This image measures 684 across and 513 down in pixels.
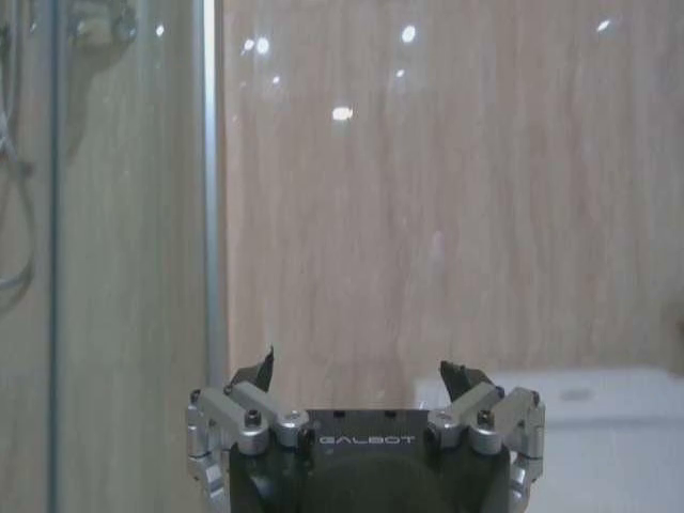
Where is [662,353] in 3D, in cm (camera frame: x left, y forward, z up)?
(-59.3, 63.8, -12.8)

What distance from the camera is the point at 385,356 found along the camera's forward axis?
0.663 metres

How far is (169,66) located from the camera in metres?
0.755

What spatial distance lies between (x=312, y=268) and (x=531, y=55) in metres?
0.573

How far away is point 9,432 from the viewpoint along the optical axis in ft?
2.383

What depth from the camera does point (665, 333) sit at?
2.104 ft

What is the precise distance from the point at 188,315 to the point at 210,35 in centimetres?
43.7

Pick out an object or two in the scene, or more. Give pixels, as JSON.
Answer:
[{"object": "toilet tank", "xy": [599, 428]}]

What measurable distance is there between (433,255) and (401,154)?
171 millimetres

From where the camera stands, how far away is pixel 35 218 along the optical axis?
0.778m

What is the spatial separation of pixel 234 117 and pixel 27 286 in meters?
0.547

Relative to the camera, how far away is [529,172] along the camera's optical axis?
695mm

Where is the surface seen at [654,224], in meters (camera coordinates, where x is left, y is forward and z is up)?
(-0.605, 0.666, 0.054)

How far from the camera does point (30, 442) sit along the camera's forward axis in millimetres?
725

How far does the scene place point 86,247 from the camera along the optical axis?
756 mm
